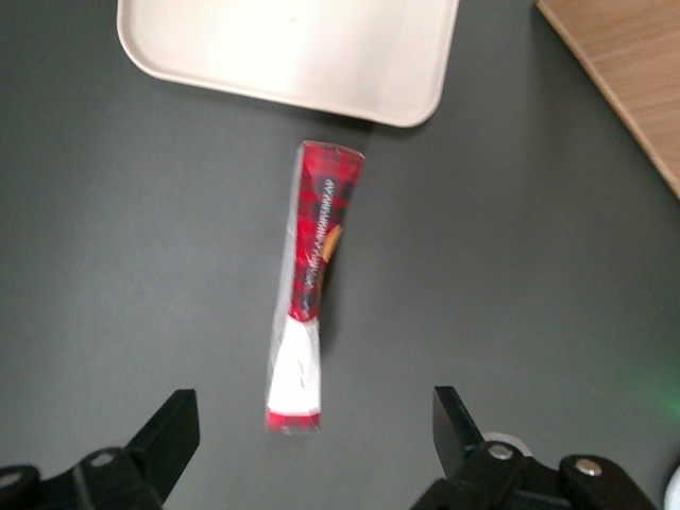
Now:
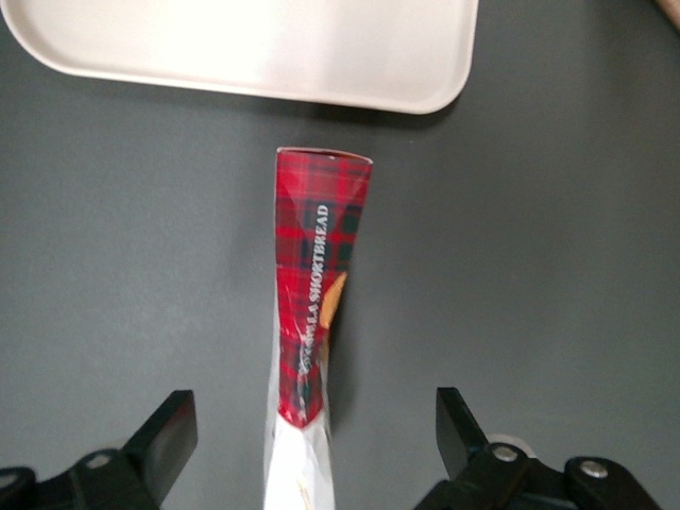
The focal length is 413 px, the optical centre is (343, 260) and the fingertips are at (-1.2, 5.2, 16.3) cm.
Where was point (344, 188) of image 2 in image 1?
[344, 170]
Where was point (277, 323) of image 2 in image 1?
[293, 254]
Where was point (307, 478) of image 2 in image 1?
[305, 360]
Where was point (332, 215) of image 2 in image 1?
[334, 186]
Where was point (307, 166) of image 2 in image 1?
[322, 154]
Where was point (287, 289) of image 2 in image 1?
[302, 231]
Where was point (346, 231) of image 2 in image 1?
[343, 197]
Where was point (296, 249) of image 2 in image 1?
[311, 206]
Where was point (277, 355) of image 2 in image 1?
[290, 277]
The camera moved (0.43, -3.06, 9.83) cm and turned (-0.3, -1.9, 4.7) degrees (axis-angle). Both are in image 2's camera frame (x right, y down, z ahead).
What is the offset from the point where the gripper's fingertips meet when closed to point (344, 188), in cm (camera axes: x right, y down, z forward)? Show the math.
Match in image 1: (344, 170)
Lens distortion: small
With the camera's turn undone = (344, 170) rotated by (0.3, 1.9, -4.7) degrees = (350, 167)
Parallax in y = 167 - 188 = -21 px
Pixels from centre = 167 - 260 = -93 px
Depth = (focal length × move down - pixels from centre × move ahead) / parallax = (413 × (-3.06) - (-93) × 9.83) / (-21) = (-1263.78 - (-914.19)) / (-21) = -349.59 / (-21) = 16.6 cm
Right of the camera = (x - centre x) × depth / focal length = (344 - 343) × 16.6 / 413 = 0.0 cm
Down from the camera = (y - centre y) × depth / focal length = (188 - 260) × 16.6 / 413 = -2.9 cm
From the fingertips = (right, down, depth) - fingertips = (0.0, -2.9, 16.6) - (-1.2, 5.2, 16.3) = (1.2, -8.1, 0.3) cm
Between the fingers? no
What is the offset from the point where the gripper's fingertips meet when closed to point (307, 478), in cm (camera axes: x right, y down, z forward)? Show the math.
Match in image 1: (305, 360)
Lens distortion: small
With the camera's turn undone = (305, 360) rotated by (0.3, 1.9, -4.7) degrees = (327, 360)
Parallax in y = 360 - 478 = -118 px
Pixels from centre = 360 - 260 = 100 px
Depth = (focal length × move down - pixels from centre × move ahead) / parallax = (413 × (-3.06) - 100 × 9.83) / (-118) = (-1263.78 - 983) / (-118) = -2246.78 / (-118) = 19.0 cm
Right of the camera = (x - centre x) × depth / focal length = (307 - 343) × 19.0 / 413 = -1.7 cm
Down from the camera = (y - centre y) × depth / focal length = (478 - 260) × 19.0 / 413 = 10.0 cm
From the fingertips = (right, down, depth) - fingertips = (-1.7, 10.0, 19.0) - (-1.2, 5.2, 16.3) = (-0.5, 4.8, 2.7) cm
Between the fingers? no
